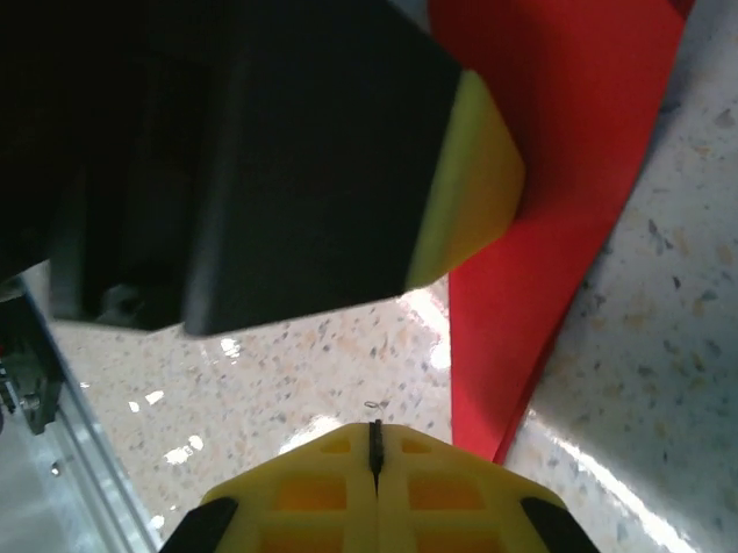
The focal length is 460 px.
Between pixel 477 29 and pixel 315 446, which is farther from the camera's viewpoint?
pixel 477 29

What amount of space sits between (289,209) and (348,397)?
0.09m

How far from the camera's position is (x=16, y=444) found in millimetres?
381

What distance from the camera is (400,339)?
0.13 meters

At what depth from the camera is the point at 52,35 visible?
0.05m

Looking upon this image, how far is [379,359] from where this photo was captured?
0.13 metres

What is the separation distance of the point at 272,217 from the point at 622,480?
91 millimetres

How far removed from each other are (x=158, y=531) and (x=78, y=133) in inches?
9.69

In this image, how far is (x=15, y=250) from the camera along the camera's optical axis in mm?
67

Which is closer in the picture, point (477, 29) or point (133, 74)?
point (133, 74)

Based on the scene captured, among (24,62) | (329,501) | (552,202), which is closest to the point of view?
(24,62)

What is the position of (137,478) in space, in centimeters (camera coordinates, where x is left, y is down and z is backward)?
(12.7, 11.1, -24.7)

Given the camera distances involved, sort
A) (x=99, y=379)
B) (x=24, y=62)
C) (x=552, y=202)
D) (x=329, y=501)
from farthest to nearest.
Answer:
(x=99, y=379) → (x=552, y=202) → (x=329, y=501) → (x=24, y=62)

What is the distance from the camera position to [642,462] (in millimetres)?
93

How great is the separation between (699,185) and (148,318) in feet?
0.33

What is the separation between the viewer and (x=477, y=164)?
7.4 centimetres

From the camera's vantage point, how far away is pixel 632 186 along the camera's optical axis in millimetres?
89

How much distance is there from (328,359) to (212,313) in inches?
3.28

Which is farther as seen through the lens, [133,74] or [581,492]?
[581,492]

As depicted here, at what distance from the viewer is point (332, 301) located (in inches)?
2.84

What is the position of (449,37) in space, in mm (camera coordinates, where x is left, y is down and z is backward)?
(-19, -57, -108)

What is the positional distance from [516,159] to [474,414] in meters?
0.06

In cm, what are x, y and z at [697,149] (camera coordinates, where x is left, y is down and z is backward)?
(-6.0, -2.3, -8.2)
